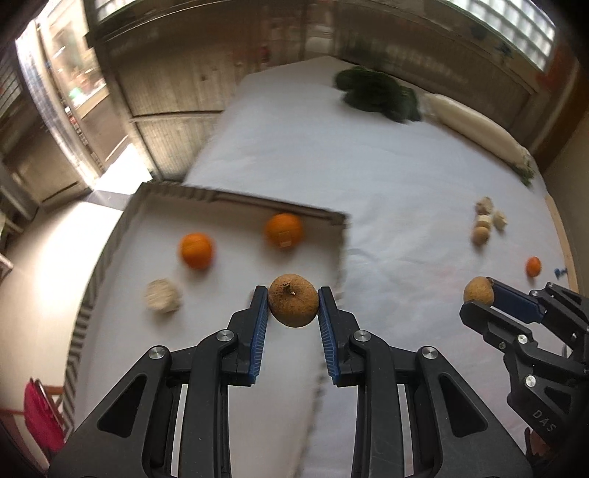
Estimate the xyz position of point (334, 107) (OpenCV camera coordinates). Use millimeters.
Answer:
(74, -233, 343)

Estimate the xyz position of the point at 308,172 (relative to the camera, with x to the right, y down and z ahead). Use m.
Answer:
(0.020, -0.082, 0.264)

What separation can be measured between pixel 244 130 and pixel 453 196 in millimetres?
319

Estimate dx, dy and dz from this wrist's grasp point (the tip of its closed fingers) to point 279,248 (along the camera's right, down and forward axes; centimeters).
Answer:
(-1.1, -2.7, 8.2)

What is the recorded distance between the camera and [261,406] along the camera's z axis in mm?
147

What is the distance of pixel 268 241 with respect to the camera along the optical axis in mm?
202

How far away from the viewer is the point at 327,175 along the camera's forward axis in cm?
26.3

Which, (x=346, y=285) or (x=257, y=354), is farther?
(x=346, y=285)

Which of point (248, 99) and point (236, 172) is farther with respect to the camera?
point (248, 99)

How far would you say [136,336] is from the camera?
6.47 inches

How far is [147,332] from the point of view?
0.551 ft

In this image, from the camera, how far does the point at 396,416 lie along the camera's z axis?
4.2 centimetres

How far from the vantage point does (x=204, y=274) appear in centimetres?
19.9

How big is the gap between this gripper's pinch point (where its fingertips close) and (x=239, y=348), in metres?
0.06

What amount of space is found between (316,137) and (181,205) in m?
0.20

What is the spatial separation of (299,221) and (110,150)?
2017mm

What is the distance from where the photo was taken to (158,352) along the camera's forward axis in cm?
6.5

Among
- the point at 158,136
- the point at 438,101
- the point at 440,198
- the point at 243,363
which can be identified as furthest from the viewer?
the point at 158,136

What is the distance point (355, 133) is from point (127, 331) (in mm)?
384

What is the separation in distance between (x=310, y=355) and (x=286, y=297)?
0.303ft

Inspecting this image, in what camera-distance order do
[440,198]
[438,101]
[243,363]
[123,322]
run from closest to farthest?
1. [243,363]
2. [123,322]
3. [440,198]
4. [438,101]

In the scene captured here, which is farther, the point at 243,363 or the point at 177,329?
the point at 177,329

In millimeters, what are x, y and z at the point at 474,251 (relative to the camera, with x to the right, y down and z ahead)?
(233, 14, 221)

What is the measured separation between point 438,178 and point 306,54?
1.549 feet

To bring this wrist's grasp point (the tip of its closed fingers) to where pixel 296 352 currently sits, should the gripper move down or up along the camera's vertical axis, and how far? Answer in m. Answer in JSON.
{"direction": "down", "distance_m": 0.057}

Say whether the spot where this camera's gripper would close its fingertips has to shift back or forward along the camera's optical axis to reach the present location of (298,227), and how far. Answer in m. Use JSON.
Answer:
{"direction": "forward", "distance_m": 0.064}

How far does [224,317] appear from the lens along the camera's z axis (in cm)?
18.1
